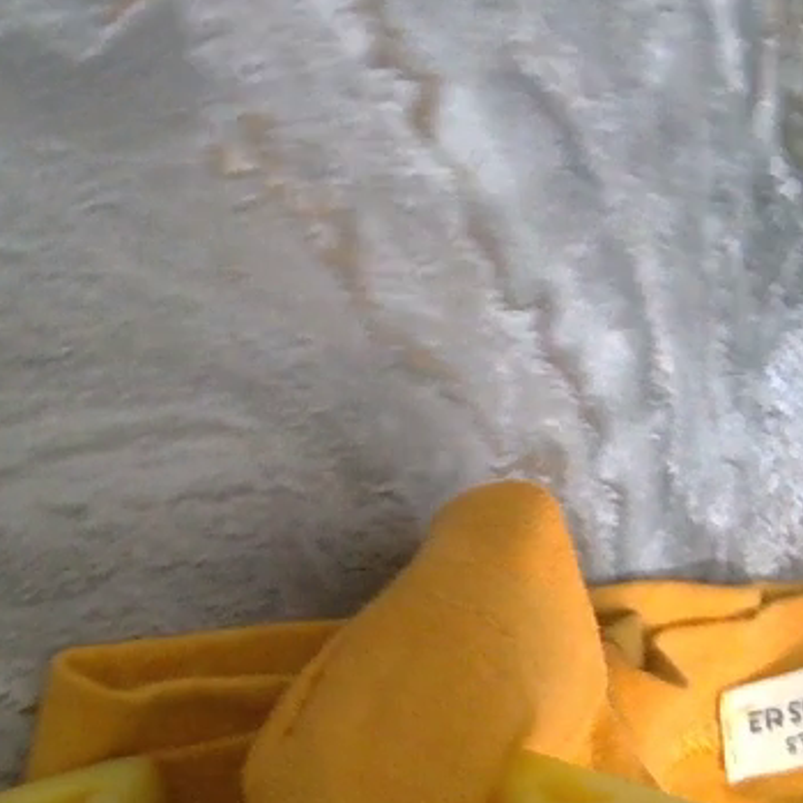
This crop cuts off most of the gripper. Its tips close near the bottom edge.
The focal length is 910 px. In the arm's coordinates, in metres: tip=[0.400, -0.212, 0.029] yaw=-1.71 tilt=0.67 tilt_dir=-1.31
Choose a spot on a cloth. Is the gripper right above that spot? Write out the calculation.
Cloth: pixel (332, 758)
Going straight down, the gripper lands at: (307, 801)
Offset right in the picture ≈ -0.004 m
Offset up in the picture ≈ 0.011 m
Picture right, in the arm's axes = (cos(yaw), sin(yaw)) = (cos(-1.71), sin(-1.71)) = (-0.139, -0.990)
Picture up, in the arm's axes = (-sin(yaw), cos(yaw)) = (0.990, -0.139)
Move = offset right × picture right + offset up × picture up = -0.004 × (-0.139, -0.990) + 0.011 × (0.990, -0.139) = (0.011, 0.002) m
New position = tip + move = (0.400, -0.212) + (0.011, 0.002) = (0.411, -0.210) m
Length of the move = √(0.011² + 0.002²) = 0.011 m
Lined up (within 0.02 m)? 0.011 < 0.02, so yes
